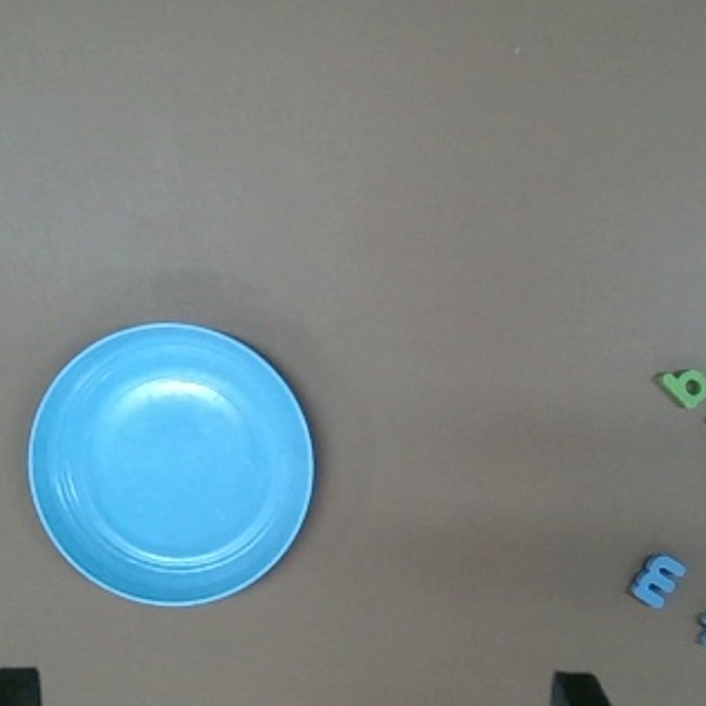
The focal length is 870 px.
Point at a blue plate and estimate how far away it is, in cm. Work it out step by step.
Pixel: (172, 450)
Endpoints: (30, 464), (312, 464)
Span in pixels = 312 - 30 = 282 px
Physical span ~ 19.8 cm
Depth = focal length * physical span / span in pixels = 870 * 19.8 / 282 = 61.1 cm
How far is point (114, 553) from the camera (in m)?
0.62
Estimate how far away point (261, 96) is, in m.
0.60
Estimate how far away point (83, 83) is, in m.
0.60
